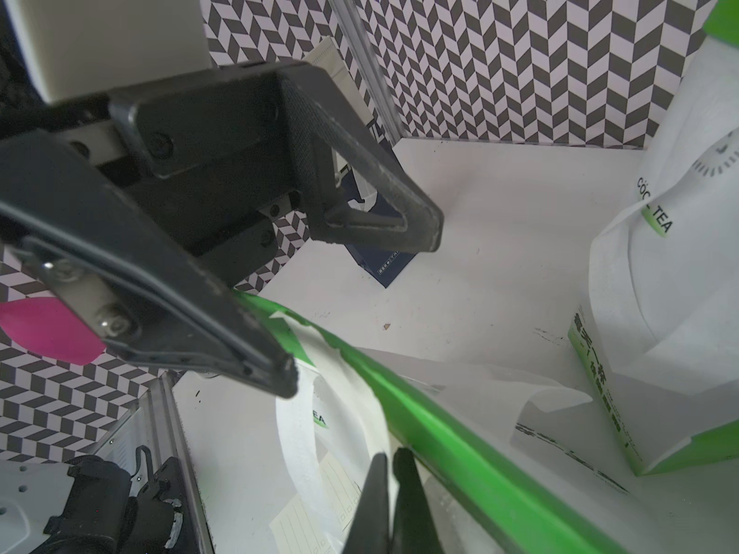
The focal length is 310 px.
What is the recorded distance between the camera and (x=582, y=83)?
0.412m

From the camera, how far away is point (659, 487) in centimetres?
22.1

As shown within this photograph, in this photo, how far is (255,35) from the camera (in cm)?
53.8

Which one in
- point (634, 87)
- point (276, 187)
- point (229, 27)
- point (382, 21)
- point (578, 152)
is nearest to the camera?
point (276, 187)

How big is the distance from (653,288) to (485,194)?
372 mm

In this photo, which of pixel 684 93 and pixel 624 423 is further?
pixel 624 423

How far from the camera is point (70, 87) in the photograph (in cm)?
8.7

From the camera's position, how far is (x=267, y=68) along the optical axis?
0.117m

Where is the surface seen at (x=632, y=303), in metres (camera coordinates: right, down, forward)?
(0.132, 0.012, 0.154)

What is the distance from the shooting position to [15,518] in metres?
0.278

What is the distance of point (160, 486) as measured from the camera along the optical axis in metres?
0.421

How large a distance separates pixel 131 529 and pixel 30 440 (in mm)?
345

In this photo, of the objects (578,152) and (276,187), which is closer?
(276,187)

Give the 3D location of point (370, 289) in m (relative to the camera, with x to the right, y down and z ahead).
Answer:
(0.003, 0.020, 0.477)

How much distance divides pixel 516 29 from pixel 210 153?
1.608ft

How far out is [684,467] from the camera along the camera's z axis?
21.8 centimetres

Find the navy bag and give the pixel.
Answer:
(386, 269)

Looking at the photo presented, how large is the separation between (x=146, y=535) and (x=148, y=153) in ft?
1.526
